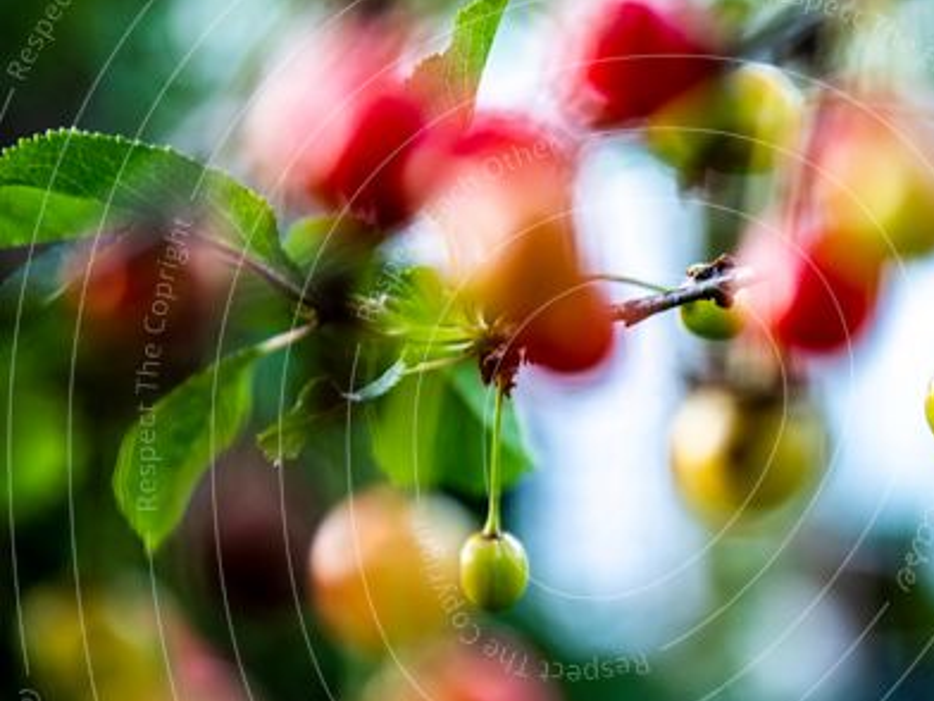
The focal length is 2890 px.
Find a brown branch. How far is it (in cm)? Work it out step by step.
Location: (687, 292)
Endpoints: (613, 318), (746, 270)
Size in pixels = √((746 - 613)² + (318 - 270)²) = 141 px
Real size ≈ 1.3 cm
Distance from the camera = focal length × real size / size in pixels = 2890 × 1.3 / 141 = 26.6 cm
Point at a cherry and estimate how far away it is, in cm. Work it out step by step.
Location: (522, 242)
Endpoints: (477, 115), (570, 373)
Size in pixels = √((570 - 477)² + (373 - 115)²) = 274 px
Real size ≈ 2.5 cm
Distance from the camera = focal length × real size / size in pixels = 2890 × 2.5 / 274 = 26.4 cm
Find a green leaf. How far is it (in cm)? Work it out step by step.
Location: (179, 444)
Endpoints: (129, 525), (248, 346)
Size in pixels = √((248 - 129)² + (525 - 346)²) = 215 px
Real size ≈ 2.0 cm
Distance from the camera = focal length × real size / size in pixels = 2890 × 2.0 / 215 = 26.9 cm
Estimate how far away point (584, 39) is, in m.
0.28
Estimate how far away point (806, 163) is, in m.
0.28
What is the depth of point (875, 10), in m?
0.29
